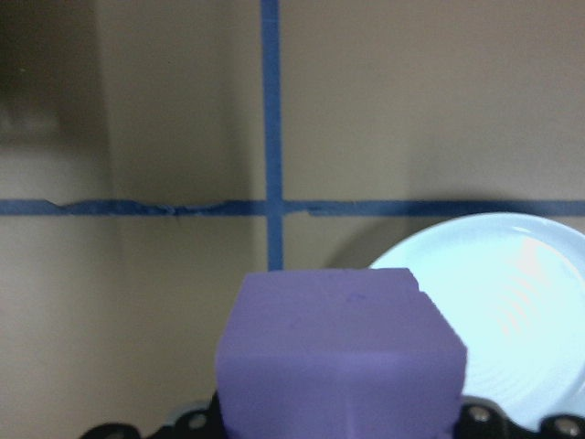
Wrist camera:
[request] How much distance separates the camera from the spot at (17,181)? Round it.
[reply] 10 inches
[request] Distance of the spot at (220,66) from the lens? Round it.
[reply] 9 inches
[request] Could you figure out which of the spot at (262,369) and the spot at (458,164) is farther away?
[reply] the spot at (458,164)
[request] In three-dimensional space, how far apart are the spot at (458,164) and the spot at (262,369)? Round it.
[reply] 7 inches
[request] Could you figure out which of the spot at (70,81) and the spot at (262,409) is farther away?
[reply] the spot at (70,81)
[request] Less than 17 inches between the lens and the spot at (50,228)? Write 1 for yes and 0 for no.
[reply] 1
